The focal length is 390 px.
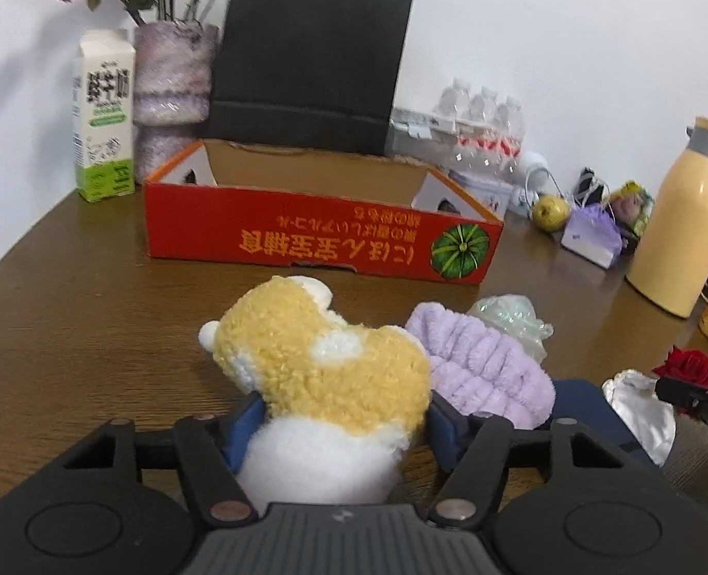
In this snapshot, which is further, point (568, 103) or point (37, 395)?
point (568, 103)

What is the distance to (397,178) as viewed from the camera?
53.4 cm

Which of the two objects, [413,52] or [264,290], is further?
[413,52]

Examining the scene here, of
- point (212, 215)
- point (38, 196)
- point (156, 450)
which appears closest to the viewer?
point (156, 450)

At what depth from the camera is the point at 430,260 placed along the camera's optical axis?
353 millimetres

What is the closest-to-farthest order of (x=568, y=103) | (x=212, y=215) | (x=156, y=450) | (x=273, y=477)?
1. (x=156, y=450)
2. (x=273, y=477)
3. (x=212, y=215)
4. (x=568, y=103)

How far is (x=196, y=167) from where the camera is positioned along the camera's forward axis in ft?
1.389

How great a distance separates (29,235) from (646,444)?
608 mm

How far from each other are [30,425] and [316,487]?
0.552 feet

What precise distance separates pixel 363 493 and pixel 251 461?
0.121ft

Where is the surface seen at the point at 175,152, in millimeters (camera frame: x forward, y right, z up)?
(475, -247, 192)

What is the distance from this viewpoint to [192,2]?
361mm

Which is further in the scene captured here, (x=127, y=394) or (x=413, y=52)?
(x=413, y=52)

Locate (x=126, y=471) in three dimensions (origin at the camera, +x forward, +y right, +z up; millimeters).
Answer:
(66, -49, -40)

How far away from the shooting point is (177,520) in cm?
5.1

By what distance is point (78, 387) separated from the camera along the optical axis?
6.92 inches

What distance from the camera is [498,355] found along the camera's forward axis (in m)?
0.183

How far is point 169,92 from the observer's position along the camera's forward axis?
412 millimetres

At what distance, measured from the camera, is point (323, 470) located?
0.106 metres

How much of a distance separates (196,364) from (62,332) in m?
0.107

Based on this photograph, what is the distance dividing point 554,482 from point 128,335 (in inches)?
9.85

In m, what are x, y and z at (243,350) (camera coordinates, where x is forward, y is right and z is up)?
(0.138, -0.041, -0.023)

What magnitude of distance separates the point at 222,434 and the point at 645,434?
281mm
